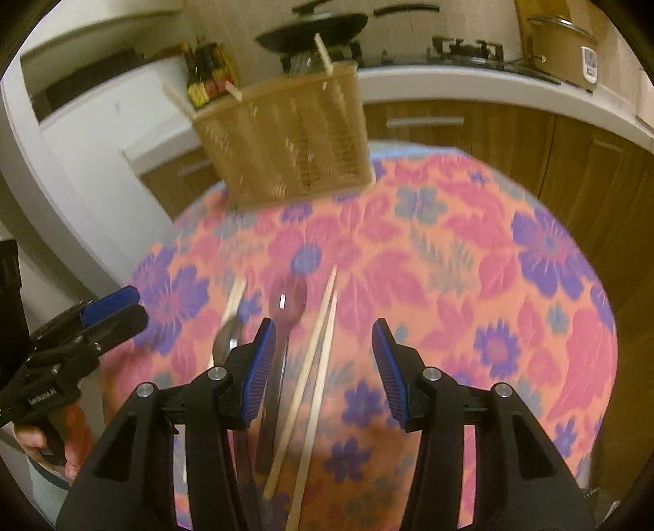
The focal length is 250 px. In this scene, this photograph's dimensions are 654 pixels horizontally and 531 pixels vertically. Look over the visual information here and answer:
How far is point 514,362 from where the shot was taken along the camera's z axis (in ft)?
0.44

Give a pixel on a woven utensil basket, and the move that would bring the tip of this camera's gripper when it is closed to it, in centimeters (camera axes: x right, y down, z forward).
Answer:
[285,135], offset (-4.2, -17.2, 10.4)

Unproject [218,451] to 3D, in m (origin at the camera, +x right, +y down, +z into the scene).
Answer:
(-0.027, 0.046, 0.046)

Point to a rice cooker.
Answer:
(563, 44)

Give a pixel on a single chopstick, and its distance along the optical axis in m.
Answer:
[235, 297], 0.234 m

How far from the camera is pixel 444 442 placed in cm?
4.8

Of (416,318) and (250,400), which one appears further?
(416,318)

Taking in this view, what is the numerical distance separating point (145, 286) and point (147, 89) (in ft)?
2.20

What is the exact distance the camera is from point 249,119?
216mm

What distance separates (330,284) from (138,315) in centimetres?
15.4

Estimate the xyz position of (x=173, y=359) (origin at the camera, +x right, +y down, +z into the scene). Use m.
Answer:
(-0.153, 0.094, 0.205)

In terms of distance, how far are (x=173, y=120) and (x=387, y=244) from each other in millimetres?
809

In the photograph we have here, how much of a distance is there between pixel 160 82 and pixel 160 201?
0.42m

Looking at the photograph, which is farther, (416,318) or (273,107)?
(273,107)

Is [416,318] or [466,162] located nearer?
[416,318]

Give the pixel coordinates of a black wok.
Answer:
(314,24)

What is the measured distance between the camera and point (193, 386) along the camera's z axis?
0.07m

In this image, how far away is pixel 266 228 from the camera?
28.9cm

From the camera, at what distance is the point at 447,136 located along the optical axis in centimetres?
38.5

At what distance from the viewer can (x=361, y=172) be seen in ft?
0.90

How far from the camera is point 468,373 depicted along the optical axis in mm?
143
